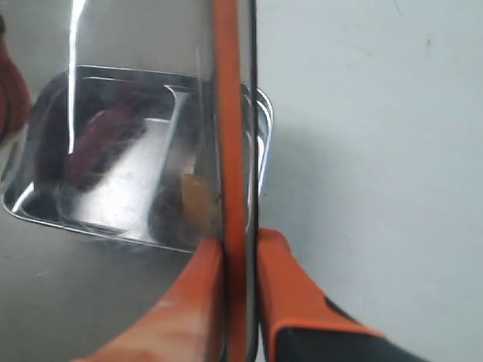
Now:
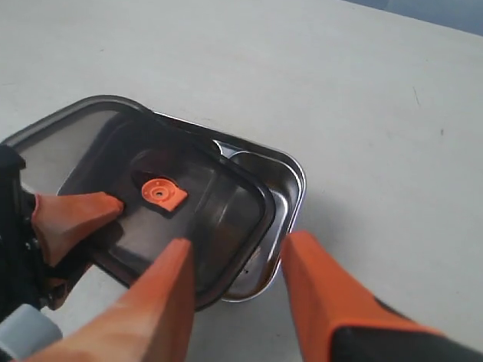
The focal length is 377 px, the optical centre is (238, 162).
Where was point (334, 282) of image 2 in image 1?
on the gripper
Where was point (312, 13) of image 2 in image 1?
out of view
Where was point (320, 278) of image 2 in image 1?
on the gripper
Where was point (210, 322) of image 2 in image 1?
hidden
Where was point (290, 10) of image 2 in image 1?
out of view
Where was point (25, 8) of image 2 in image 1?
out of view
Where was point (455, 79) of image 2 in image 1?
out of view
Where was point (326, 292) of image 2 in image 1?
on the gripper
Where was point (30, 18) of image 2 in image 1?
out of view
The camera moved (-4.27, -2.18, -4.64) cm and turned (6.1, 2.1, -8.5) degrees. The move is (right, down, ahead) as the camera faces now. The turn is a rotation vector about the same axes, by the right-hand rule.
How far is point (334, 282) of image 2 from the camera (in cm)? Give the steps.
In image 1: it moves with the camera, so can't triangulate
Estimated depth ~ 8.7 cm
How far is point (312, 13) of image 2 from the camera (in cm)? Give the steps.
In image 1: out of view, so can't triangulate
Estimated depth ~ 59.5 cm
